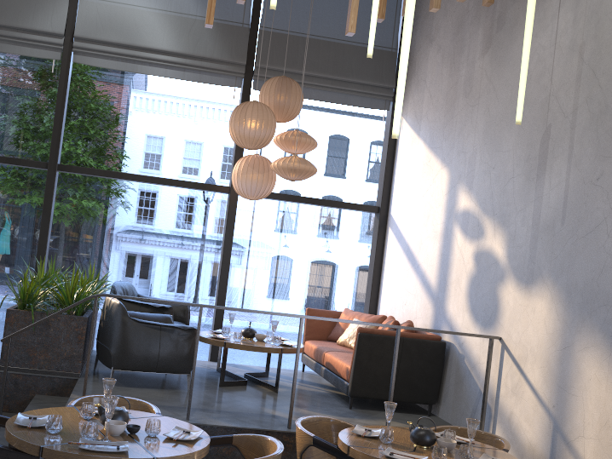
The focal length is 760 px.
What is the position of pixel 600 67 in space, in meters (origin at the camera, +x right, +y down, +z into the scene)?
(1.95, -1.07, 5.17)

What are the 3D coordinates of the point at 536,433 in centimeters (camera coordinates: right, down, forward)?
(159, 142, 534)

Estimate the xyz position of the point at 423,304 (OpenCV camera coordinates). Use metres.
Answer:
(1.17, 0.75, 7.68)

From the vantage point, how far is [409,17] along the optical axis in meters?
4.10

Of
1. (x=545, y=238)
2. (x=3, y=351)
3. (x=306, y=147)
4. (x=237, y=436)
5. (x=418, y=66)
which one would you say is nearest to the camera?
(x=237, y=436)

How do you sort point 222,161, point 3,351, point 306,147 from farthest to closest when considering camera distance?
1. point 222,161
2. point 306,147
3. point 3,351

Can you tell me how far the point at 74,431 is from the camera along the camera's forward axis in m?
3.91

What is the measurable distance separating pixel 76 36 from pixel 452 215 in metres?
4.57

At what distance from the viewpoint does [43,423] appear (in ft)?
12.9

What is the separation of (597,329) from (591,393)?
402 millimetres

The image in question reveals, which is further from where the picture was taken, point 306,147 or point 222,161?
point 222,161

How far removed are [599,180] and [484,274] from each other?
1634 millimetres

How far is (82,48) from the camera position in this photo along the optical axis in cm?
841

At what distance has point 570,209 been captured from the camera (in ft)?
17.4

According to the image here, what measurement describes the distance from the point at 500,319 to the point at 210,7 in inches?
132

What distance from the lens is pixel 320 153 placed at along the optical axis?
2661cm

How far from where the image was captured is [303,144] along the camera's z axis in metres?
7.81

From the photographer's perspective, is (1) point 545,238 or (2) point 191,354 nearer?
(1) point 545,238

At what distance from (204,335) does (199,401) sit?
118 cm

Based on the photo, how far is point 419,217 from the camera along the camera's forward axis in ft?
26.5

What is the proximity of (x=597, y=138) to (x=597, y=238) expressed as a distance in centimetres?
68

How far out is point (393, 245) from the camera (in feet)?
28.8

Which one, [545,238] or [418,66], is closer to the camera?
[545,238]
